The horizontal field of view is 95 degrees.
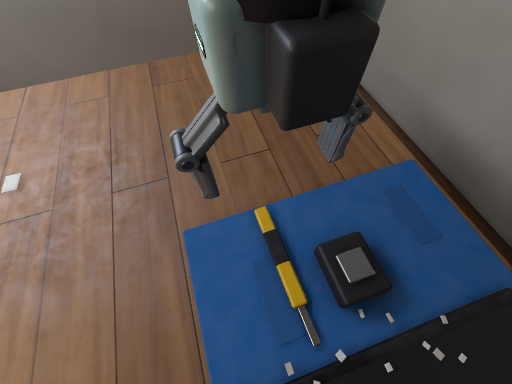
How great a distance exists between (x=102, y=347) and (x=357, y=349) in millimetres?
417

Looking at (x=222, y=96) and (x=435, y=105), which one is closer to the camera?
(x=222, y=96)

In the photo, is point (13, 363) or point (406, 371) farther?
point (13, 363)

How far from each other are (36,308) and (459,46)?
1.814 metres

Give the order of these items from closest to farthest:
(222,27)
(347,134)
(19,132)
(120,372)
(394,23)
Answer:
(222,27)
(347,134)
(120,372)
(19,132)
(394,23)

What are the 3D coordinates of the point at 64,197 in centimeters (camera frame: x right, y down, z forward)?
(-44.2, 1.3, 54.2)

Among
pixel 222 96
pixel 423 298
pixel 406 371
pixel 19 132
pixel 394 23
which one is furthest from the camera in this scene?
pixel 394 23

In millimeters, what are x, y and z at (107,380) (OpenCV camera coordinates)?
(-233, 295, 368)

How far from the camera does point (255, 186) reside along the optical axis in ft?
1.786

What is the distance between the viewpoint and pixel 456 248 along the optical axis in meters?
0.451

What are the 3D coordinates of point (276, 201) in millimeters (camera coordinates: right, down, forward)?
(46, 21, 523)

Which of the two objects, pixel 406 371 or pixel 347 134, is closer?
pixel 347 134

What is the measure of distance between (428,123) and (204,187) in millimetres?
1698

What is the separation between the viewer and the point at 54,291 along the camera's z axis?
43.8 centimetres

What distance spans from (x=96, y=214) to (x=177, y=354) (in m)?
0.338

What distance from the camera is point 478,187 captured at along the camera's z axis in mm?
1250

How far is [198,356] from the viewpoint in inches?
15.01

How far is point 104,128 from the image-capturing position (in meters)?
0.654

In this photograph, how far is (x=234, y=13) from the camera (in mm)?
74

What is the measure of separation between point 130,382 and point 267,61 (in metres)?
0.487

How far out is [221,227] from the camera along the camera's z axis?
486 millimetres

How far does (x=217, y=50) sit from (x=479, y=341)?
53.3 centimetres

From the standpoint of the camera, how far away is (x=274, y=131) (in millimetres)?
632
